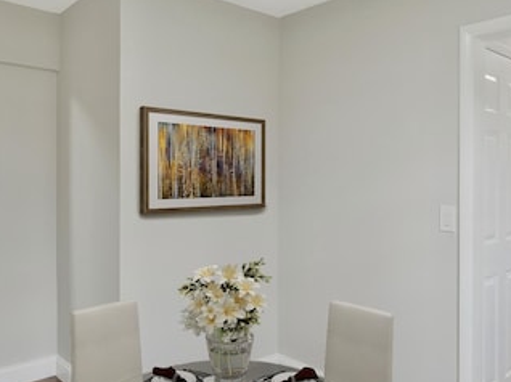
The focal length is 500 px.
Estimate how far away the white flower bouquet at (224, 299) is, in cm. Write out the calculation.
Edges: (177, 290), (263, 290)
Actual span: about 27.5 cm
Span in pixels = 263 - 177 = 86 px
Depth = focal length * actual span / span in pixels = 500 * 27.5 / 86 = 159.9 cm
